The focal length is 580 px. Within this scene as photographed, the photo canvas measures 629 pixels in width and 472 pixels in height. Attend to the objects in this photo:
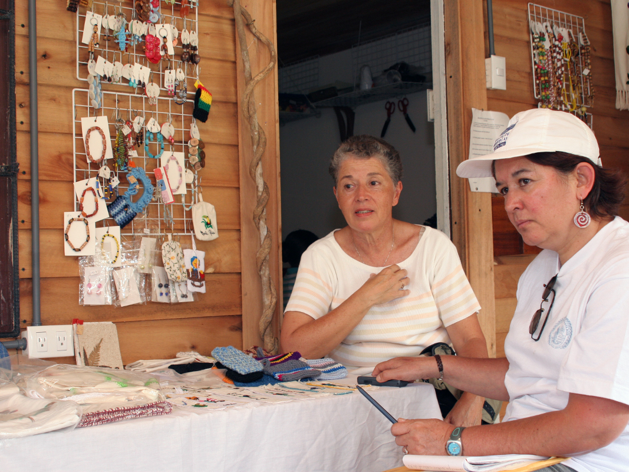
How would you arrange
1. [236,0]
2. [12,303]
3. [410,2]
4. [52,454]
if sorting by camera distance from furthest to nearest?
[410,2] > [236,0] > [12,303] > [52,454]

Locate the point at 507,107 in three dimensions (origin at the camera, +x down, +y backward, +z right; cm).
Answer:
(-61, -276, 92)

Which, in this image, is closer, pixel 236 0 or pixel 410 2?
pixel 236 0

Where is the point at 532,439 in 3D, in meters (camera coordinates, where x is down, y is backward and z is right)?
(0.36, -1.04, 0.39)

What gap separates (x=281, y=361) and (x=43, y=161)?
3.36 feet

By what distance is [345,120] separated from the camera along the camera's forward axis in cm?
454

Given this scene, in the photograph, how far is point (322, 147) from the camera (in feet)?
15.2

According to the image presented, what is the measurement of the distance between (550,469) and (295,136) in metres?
4.07

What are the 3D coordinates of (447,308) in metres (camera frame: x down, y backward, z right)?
(0.23, -1.80, 0.42)

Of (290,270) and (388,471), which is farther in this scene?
(290,270)

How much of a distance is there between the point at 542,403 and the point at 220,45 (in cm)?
168

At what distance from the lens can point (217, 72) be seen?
85.3 inches

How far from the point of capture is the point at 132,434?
39.3 inches

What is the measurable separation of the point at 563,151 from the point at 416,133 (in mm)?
3070

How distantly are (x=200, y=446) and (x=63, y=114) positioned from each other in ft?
4.24

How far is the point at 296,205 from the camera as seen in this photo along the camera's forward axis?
4824 millimetres

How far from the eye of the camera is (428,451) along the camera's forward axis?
1134 millimetres

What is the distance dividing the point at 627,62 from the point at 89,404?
3.10 m

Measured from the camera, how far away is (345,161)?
1939mm

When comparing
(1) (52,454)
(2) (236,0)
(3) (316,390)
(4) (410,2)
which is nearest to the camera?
(1) (52,454)

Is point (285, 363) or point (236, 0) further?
point (236, 0)

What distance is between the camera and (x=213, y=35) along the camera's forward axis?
7.10 ft

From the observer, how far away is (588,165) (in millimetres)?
1131
